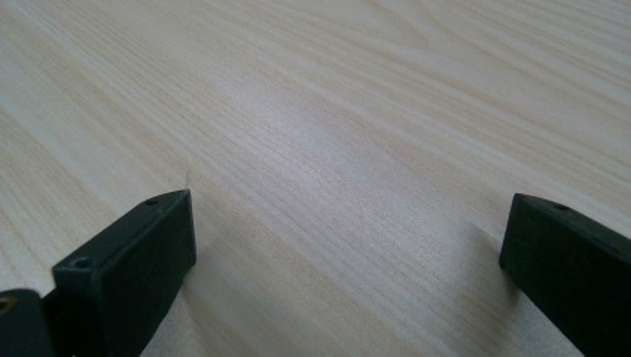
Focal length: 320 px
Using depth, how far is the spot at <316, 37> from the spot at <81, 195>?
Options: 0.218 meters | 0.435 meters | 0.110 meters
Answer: 0.110 meters
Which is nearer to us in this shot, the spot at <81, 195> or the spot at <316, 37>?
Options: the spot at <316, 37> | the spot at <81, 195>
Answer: the spot at <81, 195>
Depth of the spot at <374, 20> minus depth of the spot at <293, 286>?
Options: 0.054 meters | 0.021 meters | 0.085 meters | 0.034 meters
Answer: 0.054 meters
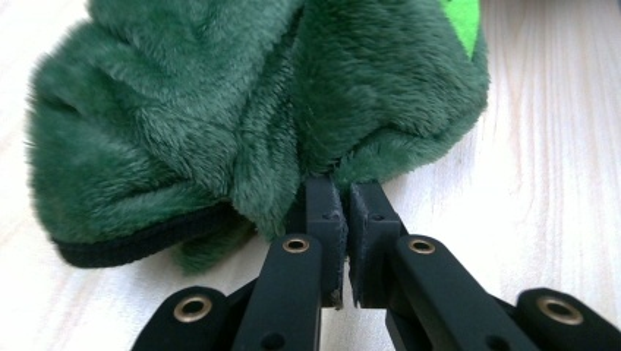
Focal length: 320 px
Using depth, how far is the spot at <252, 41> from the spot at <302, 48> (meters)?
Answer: 0.015 meters
